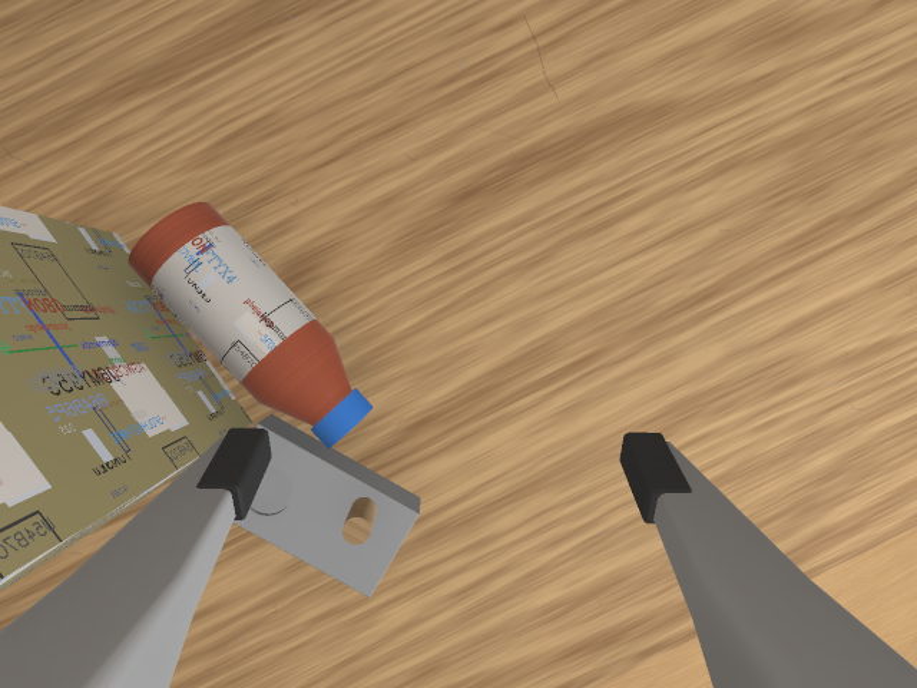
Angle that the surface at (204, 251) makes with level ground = 27 deg
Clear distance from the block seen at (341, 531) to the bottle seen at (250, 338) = 0.6 cm
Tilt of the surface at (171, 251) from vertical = 89 deg
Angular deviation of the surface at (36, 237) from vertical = 0 deg
